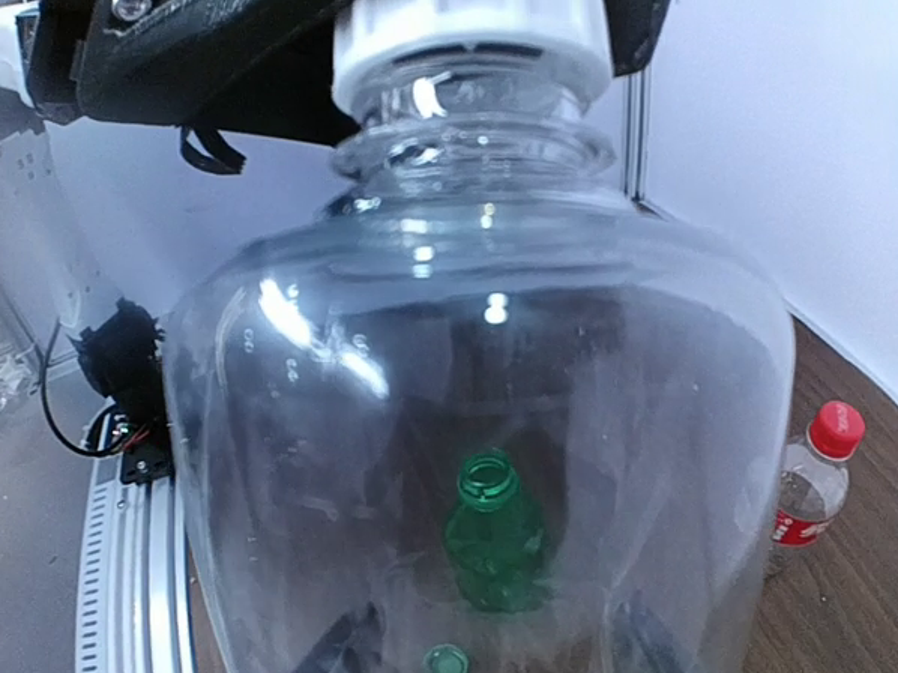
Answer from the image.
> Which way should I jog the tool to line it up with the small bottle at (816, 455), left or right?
right
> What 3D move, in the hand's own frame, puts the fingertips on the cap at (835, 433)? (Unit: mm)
right by 187 mm, down by 44 mm, forward by 132 mm
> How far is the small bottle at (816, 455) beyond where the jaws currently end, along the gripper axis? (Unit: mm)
~141 mm
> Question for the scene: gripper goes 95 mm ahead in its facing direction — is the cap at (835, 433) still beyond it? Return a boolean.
true
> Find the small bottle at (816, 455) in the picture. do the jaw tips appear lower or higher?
lower
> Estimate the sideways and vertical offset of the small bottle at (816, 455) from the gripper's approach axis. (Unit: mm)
right by 186 mm, down by 65 mm
